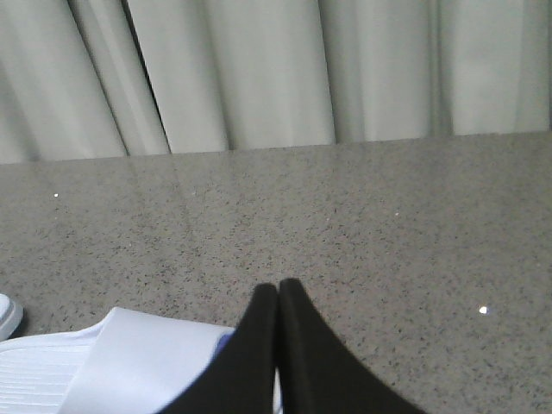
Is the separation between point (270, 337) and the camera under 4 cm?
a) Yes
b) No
b
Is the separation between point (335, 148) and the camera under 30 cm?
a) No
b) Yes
a
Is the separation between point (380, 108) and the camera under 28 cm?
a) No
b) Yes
a
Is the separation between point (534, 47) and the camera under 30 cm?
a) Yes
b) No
b
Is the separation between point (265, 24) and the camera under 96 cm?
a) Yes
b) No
a
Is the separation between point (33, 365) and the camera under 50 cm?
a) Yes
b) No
a
